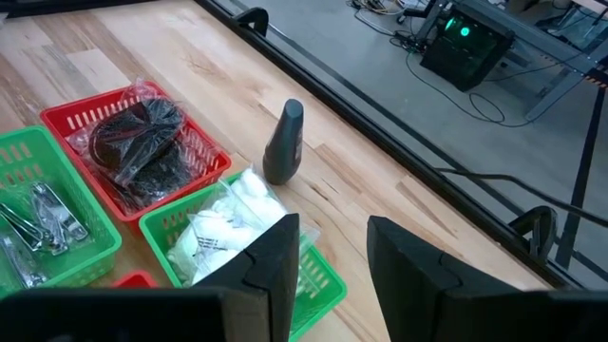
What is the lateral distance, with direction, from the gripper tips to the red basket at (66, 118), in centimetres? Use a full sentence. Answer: The lateral shift required before the jaws line up with the red basket at (66, 118) is 24.8 centimetres to the left.
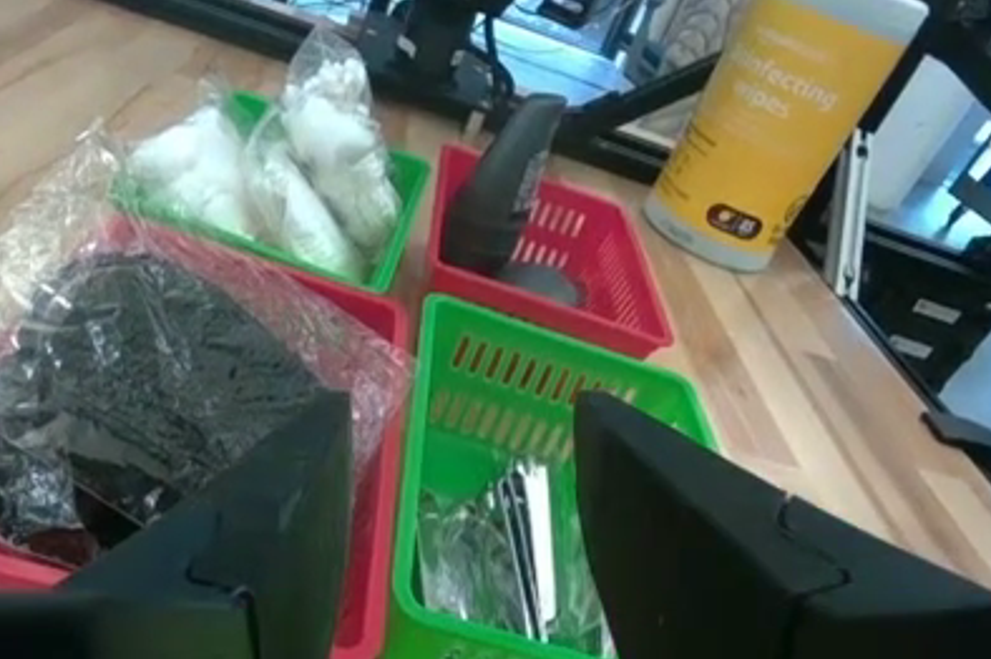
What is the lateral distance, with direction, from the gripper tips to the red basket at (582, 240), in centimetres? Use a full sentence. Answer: The lateral shift required before the jaws line up with the red basket at (582, 240) is 9.5 centimetres to the right.
